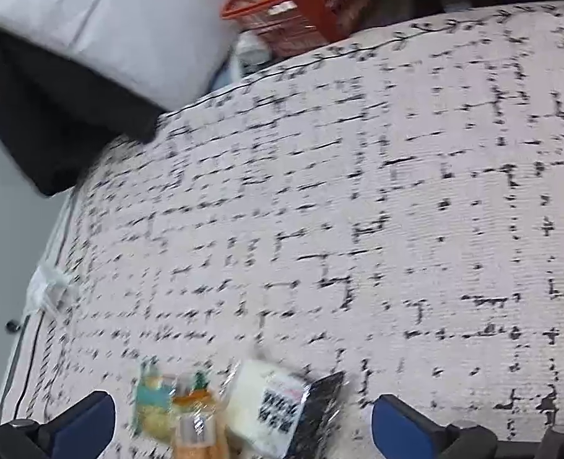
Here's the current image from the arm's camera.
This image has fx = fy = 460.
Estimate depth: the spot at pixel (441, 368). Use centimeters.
22.7 centimeters.

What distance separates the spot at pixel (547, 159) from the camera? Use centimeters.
Around 24.5 centimeters.

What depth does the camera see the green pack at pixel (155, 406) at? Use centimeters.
31.0 centimeters or so.

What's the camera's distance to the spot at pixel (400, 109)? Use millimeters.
Depth: 329 millimeters.

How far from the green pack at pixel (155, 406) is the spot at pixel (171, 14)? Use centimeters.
40.5 centimeters

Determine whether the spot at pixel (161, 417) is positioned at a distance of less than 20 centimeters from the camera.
No

